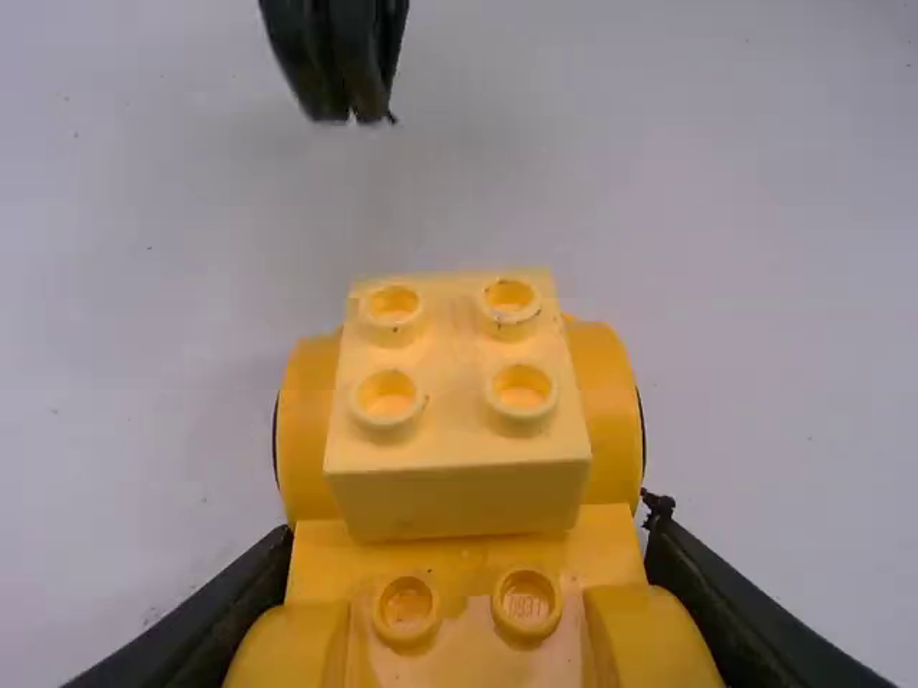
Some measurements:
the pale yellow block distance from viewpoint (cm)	6.9
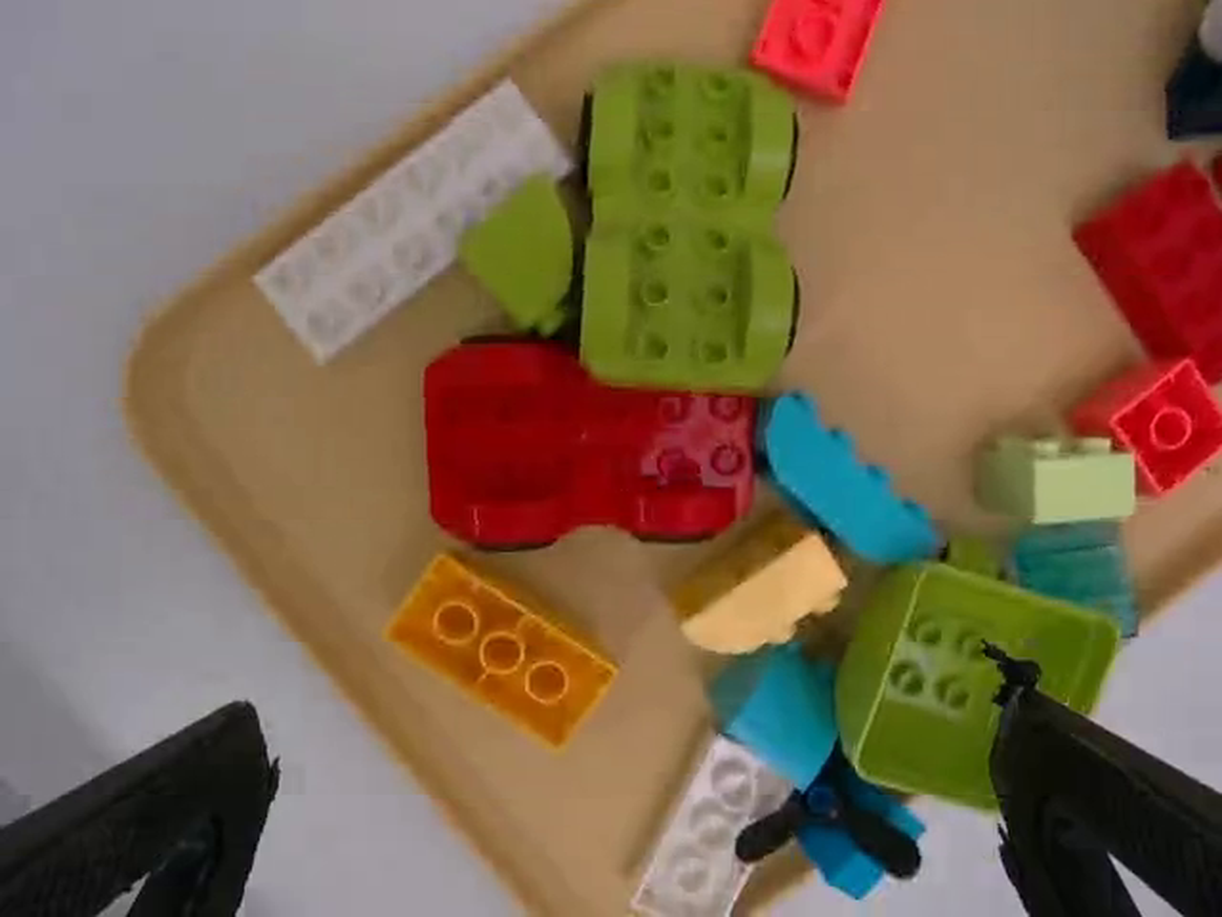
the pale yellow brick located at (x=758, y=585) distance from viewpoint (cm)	21.5
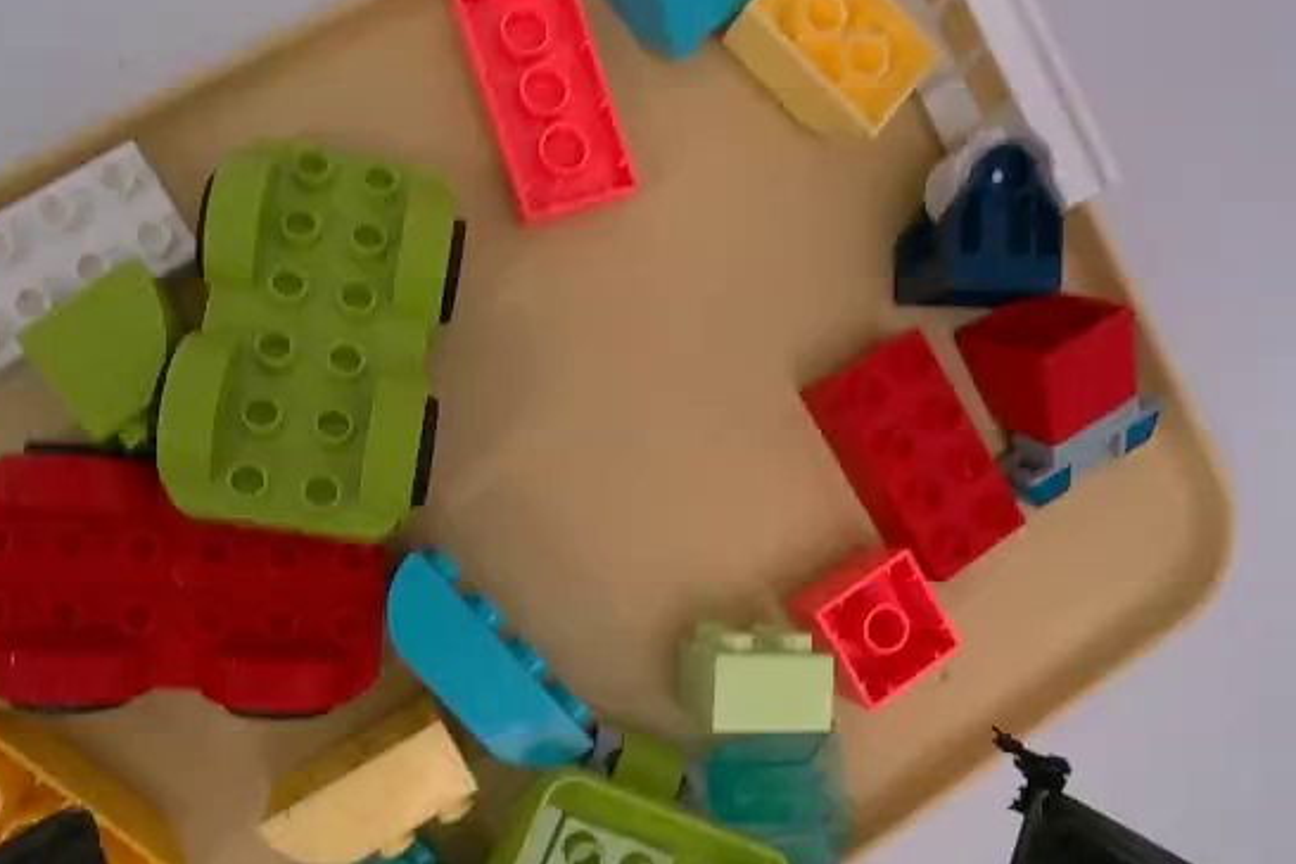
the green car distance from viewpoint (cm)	21.3
